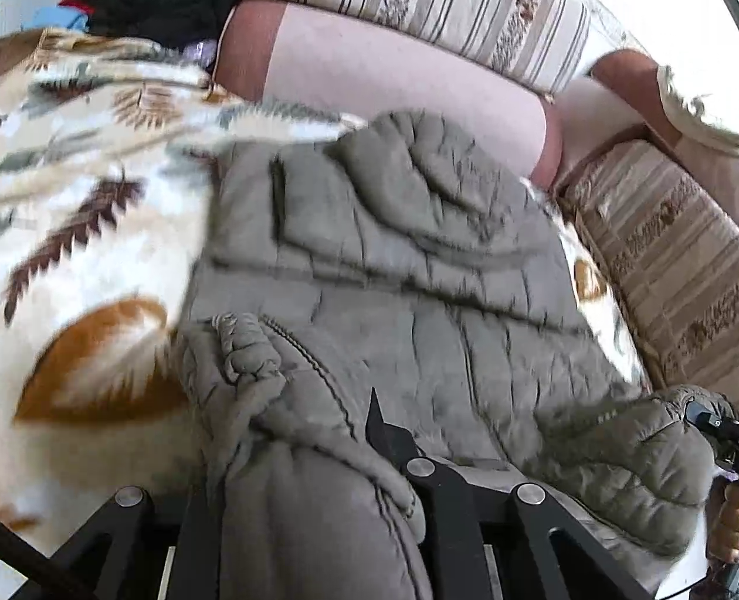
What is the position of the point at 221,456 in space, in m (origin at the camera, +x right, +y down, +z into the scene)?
(-0.035, 0.038, 0.075)

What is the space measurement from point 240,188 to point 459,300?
0.242 metres

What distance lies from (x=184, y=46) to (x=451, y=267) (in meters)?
0.632

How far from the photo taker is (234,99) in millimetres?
521

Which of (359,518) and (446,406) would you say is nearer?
(359,518)

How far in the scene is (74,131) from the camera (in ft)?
1.079

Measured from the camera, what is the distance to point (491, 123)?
676 mm

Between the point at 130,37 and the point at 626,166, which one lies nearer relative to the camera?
the point at 130,37

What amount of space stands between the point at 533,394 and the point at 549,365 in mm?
51

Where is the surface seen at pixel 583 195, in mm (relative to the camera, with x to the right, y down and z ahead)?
(541, -257, 760)

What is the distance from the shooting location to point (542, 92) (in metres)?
0.721

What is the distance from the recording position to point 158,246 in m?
0.297

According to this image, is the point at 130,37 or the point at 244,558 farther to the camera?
the point at 130,37

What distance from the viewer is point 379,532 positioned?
6.0 centimetres

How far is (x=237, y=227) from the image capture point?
297 millimetres

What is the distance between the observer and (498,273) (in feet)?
1.247

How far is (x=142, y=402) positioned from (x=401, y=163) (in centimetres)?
32.1

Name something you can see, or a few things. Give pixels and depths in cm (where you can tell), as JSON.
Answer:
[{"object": "grey-olive quilted puffer jacket", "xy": [391, 277], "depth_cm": 32.8}, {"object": "feather-patterned blanket", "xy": [10, 242]}, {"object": "pink bolster", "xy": [391, 72], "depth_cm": 58.0}]
